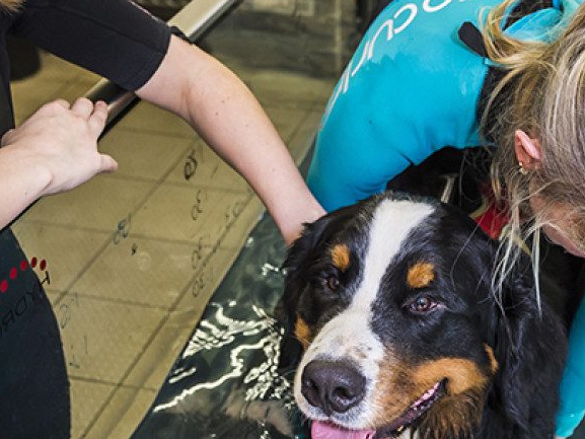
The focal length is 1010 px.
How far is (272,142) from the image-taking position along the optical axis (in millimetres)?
1563

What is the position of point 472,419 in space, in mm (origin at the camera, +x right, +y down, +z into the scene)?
(277, 307, 1545)

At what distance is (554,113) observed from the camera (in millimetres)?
1243

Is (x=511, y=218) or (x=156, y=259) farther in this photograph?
(x=156, y=259)

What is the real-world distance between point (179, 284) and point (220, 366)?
20 centimetres

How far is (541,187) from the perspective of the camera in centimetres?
128

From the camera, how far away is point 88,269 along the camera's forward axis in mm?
1711

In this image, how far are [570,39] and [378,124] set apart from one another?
35 cm

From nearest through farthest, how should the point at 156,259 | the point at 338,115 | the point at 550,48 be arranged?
the point at 550,48
the point at 338,115
the point at 156,259

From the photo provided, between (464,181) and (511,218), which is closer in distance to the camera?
(511,218)

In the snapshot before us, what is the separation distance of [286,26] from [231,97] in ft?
3.43

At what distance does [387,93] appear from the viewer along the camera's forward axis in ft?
5.04

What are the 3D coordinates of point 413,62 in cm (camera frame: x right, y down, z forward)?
(18, -24, 152)

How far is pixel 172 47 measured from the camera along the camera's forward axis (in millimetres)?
1535

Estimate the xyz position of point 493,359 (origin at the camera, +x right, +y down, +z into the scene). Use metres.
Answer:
(0.30, 0.21, 1.49)

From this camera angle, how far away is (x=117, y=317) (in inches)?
75.3

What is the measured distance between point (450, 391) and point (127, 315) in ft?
2.42

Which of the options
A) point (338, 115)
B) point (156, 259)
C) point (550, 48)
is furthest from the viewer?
point (156, 259)

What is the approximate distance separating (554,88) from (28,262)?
0.76 metres

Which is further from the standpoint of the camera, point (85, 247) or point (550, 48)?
point (85, 247)

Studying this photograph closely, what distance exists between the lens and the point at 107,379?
189 cm

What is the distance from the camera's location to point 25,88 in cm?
386

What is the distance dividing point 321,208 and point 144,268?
1.71ft
